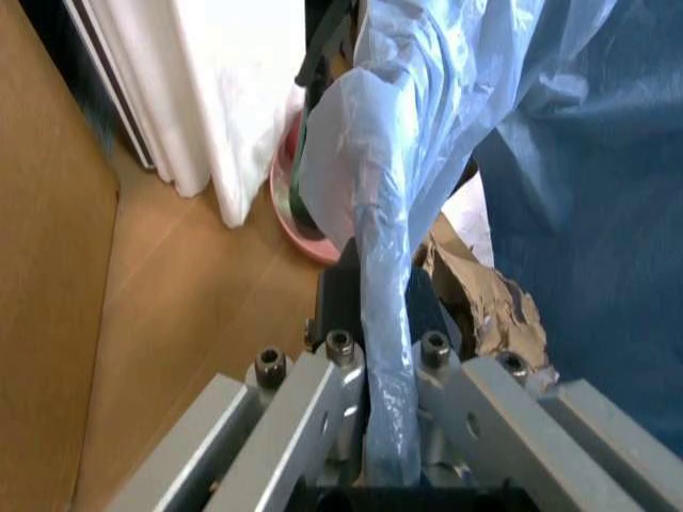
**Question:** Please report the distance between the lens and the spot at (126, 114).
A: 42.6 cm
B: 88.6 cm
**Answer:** A: 42.6 cm

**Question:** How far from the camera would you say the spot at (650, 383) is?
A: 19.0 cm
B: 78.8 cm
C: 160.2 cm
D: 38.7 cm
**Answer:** A: 19.0 cm

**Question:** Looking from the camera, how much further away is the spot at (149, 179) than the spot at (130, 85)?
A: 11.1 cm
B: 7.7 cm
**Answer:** A: 11.1 cm

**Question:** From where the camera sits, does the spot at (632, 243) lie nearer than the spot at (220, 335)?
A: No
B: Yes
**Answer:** B: Yes

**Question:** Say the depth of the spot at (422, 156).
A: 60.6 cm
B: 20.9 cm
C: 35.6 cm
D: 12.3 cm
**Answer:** D: 12.3 cm

